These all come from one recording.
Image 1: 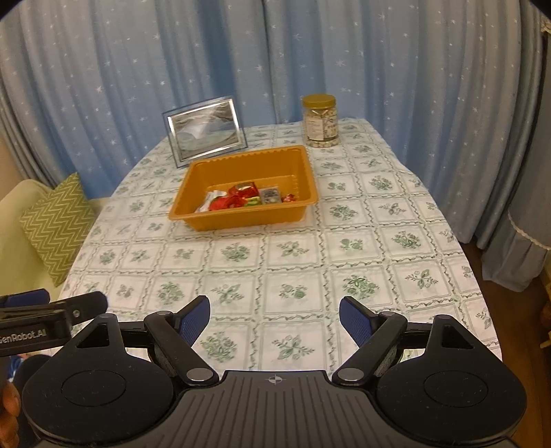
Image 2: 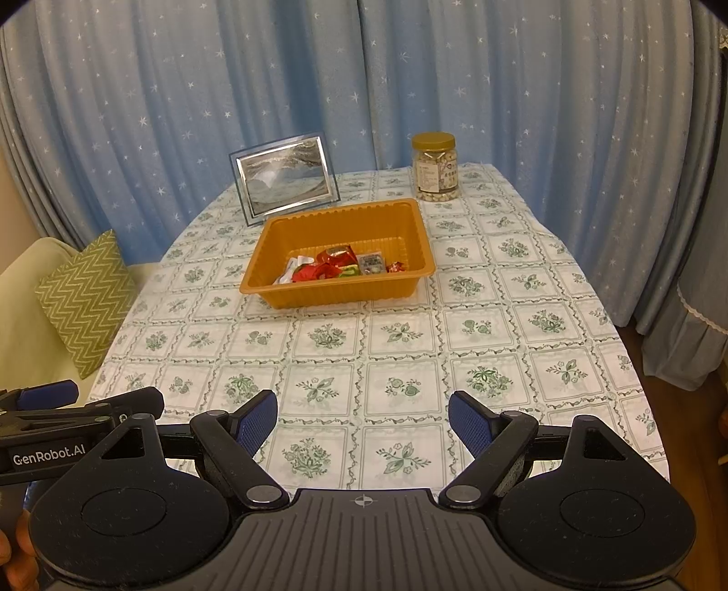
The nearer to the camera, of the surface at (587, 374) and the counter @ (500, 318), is the surface at (587, 374).
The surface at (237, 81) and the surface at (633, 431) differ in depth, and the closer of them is the surface at (633, 431).
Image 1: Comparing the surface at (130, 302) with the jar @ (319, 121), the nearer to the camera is the surface at (130, 302).
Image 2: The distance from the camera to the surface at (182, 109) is 31 in.
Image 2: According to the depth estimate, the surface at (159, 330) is 20 in from the camera.
